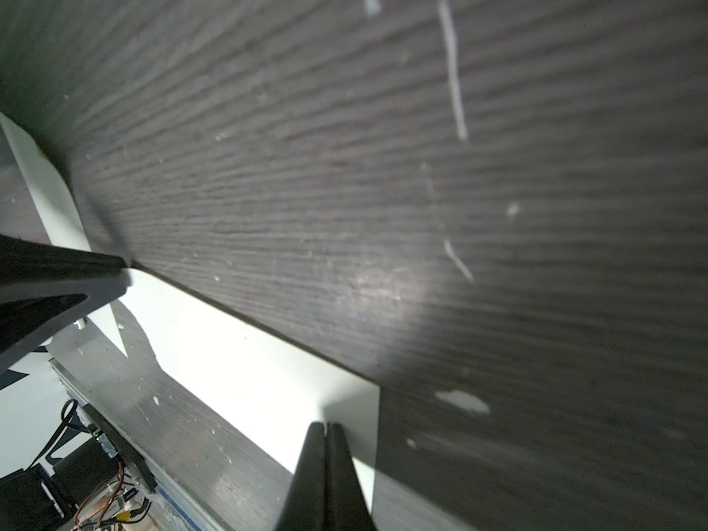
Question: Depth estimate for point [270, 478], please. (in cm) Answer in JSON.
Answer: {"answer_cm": 14.5}

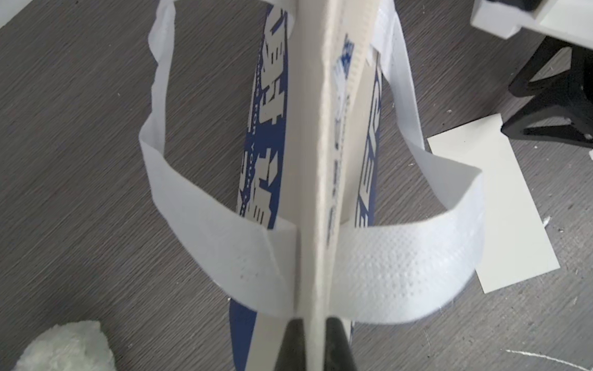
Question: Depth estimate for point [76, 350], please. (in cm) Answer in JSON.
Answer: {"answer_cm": 29.1}

